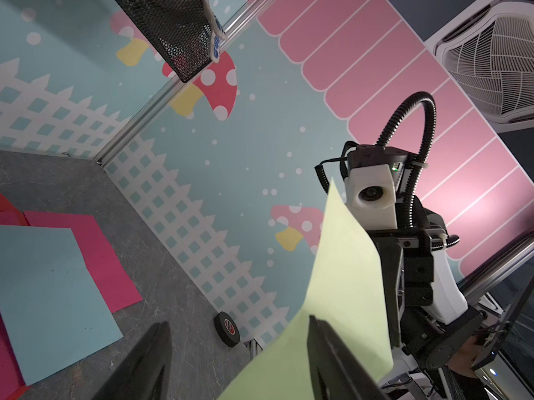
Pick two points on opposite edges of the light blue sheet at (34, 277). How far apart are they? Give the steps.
Actual span ≈ 20.8 cm
Endpoints: (9, 226), (75, 362)
Apparent span = sqrt((75 - 9)^2 + (362 - 226)^2) = 151 px
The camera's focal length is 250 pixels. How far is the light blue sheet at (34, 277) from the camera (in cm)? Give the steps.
Distance = focal length * actual span / apparent span = 250 * 20.8 / 151 = 34.4 cm
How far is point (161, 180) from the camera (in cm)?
81.4
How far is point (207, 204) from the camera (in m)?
0.804
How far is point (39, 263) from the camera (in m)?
0.372
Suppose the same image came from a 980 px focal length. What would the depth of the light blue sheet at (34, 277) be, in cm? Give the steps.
Distance = focal length * actual span / apparent span = 980 * 20.8 / 151 = 135.0 cm
